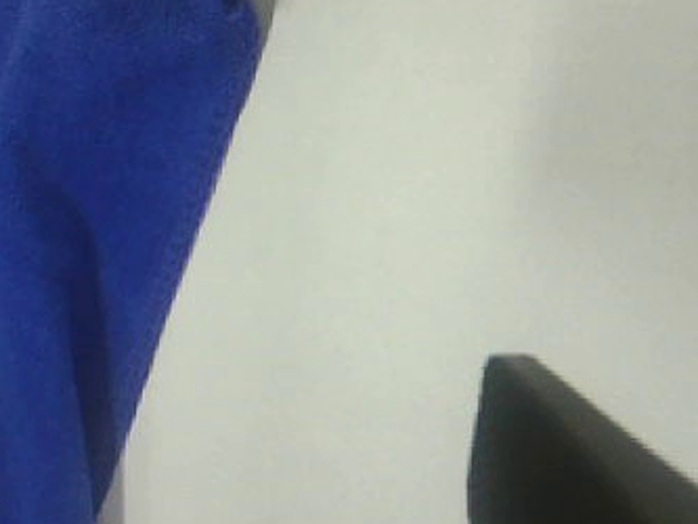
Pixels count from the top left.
What's the spatial distance between point <242, 225> and point <346, 84> (centimeters)?
Answer:
4.5 centimetres.
does point <640, 499> exceed 5.9 centimetres in distance from the camera
Answer:
Yes.
Tell me the distance from the camera to point <242, 225>. (Unit: centimeters)
Answer:
26.3 centimetres.
Which sits further from the lens, point <516, 254> or point <493, 403>?
Answer:
Point <516, 254>.
For this image, is point <263, 409> less than 40 centimetres away from the camera?
Answer:
Yes.
